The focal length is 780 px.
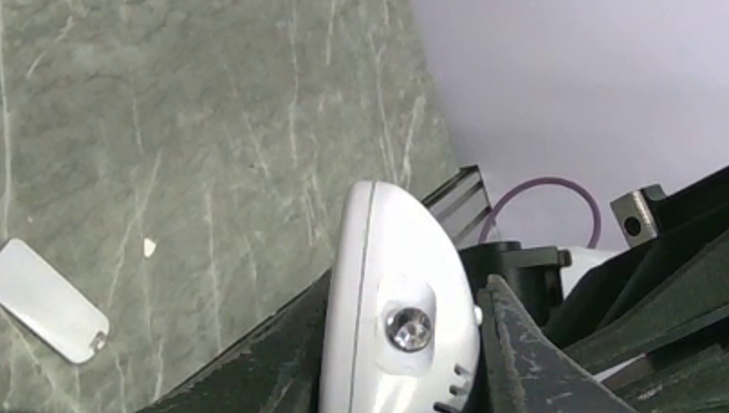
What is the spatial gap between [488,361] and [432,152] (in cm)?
65.0

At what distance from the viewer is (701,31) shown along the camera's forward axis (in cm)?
68.1

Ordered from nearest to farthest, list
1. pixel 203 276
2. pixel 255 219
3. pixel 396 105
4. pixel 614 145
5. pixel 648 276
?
pixel 648 276 < pixel 203 276 < pixel 255 219 < pixel 396 105 < pixel 614 145

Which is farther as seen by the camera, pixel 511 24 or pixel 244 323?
pixel 511 24

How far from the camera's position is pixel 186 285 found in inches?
17.26

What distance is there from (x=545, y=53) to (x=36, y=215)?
1.727ft

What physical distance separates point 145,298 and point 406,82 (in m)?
0.383

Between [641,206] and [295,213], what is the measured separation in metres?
0.336

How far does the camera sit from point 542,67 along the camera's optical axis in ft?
2.483

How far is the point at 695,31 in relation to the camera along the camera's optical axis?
0.684 metres

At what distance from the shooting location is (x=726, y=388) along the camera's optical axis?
0.540 feet

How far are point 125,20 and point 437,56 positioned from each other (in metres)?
0.421

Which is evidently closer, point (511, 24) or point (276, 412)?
point (276, 412)

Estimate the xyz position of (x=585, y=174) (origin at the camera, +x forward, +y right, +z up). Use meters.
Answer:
(0.770, 0.225, 0.033)

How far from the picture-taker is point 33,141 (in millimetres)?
372

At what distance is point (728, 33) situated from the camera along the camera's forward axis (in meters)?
0.671

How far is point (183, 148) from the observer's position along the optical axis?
45.4cm

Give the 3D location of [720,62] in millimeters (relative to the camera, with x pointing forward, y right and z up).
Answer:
(682, 328, 133)

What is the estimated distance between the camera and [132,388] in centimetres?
39.5

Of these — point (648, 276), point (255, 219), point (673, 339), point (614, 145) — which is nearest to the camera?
point (673, 339)

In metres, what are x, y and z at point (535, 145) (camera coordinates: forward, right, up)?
(0.785, 0.176, 0.063)

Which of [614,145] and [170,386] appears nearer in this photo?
[170,386]

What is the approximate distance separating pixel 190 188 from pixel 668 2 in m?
0.477
